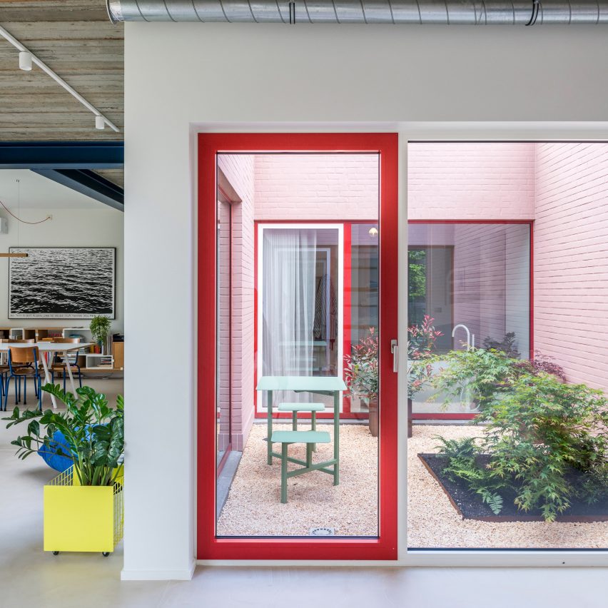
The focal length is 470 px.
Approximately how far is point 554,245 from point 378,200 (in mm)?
1023

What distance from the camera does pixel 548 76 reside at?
2.40m

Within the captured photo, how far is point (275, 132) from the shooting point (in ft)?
8.33

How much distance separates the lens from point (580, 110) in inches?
95.1

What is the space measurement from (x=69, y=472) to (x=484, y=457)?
8.91 feet

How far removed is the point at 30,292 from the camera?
367 inches

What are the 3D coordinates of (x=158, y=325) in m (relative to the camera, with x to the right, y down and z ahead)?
(-0.77, 0.11, 2.44)

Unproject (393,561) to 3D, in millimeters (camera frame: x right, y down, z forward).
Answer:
(493, 1420, 2562)

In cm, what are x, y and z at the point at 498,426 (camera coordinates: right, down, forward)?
(110, 69, 264)

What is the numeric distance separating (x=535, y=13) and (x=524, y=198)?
89 centimetres

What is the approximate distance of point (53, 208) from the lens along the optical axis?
9.22 meters

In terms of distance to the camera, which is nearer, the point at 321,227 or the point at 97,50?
the point at 321,227

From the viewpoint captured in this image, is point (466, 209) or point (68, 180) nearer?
point (466, 209)

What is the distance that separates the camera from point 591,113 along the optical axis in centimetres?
242

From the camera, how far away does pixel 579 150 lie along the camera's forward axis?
262 centimetres

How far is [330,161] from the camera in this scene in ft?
8.48

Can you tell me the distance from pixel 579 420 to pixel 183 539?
227cm

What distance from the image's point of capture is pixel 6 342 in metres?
7.58

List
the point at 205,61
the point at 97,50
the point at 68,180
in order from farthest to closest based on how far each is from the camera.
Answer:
the point at 68,180 > the point at 97,50 > the point at 205,61

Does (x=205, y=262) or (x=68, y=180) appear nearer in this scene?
(x=205, y=262)

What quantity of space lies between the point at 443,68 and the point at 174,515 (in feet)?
8.91

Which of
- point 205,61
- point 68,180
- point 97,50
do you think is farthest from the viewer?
point 68,180

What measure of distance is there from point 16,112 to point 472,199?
3.95 m
